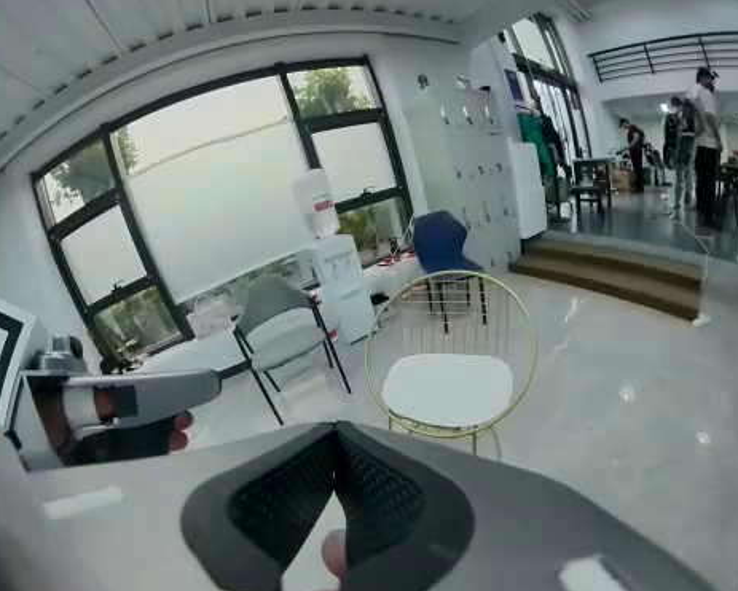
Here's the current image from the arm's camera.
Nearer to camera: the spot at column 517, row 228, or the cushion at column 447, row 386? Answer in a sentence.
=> That's the cushion at column 447, row 386.
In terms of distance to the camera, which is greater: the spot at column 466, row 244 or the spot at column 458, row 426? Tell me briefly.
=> The spot at column 466, row 244, by depth.
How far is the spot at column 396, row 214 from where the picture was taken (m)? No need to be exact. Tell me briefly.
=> 2.6 m.
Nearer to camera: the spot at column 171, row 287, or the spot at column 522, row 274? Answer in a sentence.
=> The spot at column 171, row 287 is nearer.
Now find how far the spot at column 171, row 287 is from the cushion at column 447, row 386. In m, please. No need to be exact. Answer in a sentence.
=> The distance is about 2.3 m.
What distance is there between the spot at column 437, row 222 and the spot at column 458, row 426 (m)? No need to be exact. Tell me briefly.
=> ~1.6 m
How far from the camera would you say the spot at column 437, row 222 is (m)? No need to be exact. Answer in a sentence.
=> The camera is 1.9 m from the spot at column 437, row 222.
